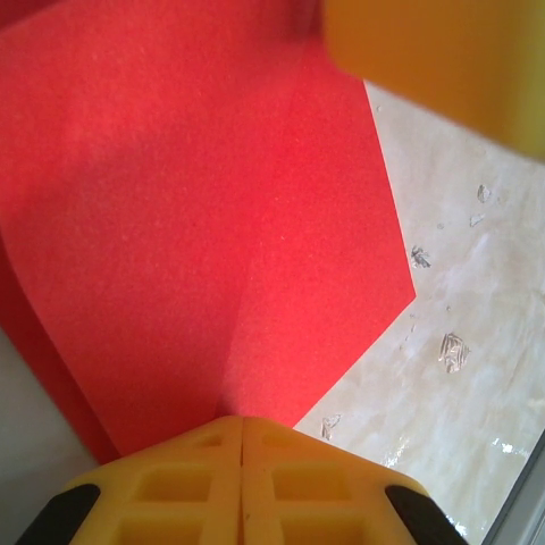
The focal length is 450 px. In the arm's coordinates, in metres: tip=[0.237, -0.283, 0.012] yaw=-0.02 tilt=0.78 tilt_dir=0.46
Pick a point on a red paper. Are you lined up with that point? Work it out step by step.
Red paper: pixel (178, 153)
Spot straight below the gripper: (235, 435)
Gap right in the image ≈ -0.014 m
Gap up in the image ≈ 0.058 m
Image right, in the arm's axes = (cos(yaw), sin(yaw)) = (cos(-0.02), sin(-0.02)) = (1.000, -0.020)
Image up, in the arm's axes = (-sin(yaw), cos(yaw)) = (0.020, 1.000)
Move = gap right × image right + gap up × image up = -0.014 × (1.000, -0.020) + 0.058 × (0.020, 1.000) = (-0.013, 0.058) m
Target = tip + move = (0.237, -0.283) + (-0.013, 0.058) = (0.224, -0.225) m
Distance to move = √((-0.013)² + 0.058²) = 0.059 m
Lined up (within 0.02 m)? 0.059 ≥ 0.02, so no
